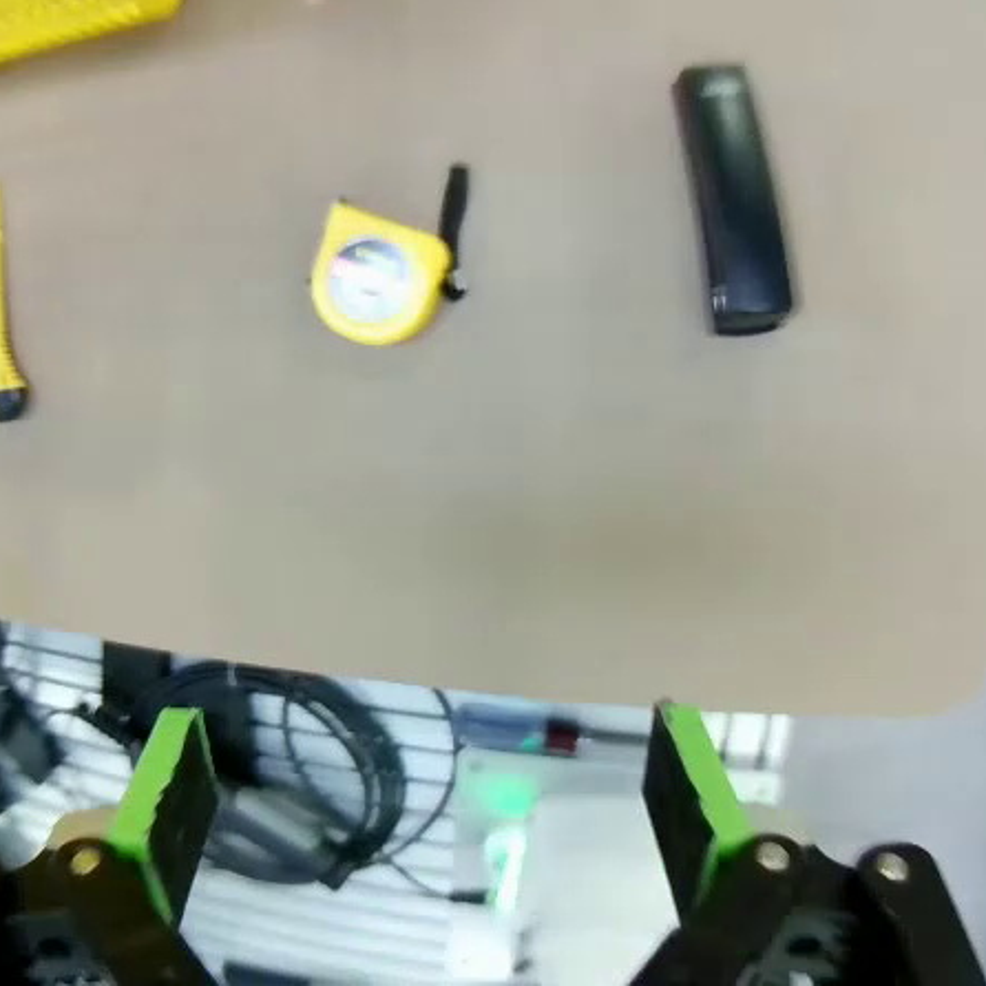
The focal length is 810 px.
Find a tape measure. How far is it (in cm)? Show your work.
Location: (381, 277)
Edge pixels: (317, 252), (457, 255)
Size in pixels = √((457 - 317)² + (255 - 252)²) = 140 px
True size ≈ 7.0 cm
Distance from the camera = focal length · true size / size in pixels = 810 · 7.0 / 140 = 40.5 cm
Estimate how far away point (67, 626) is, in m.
0.53
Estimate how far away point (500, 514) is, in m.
0.40
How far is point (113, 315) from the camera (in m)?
0.45
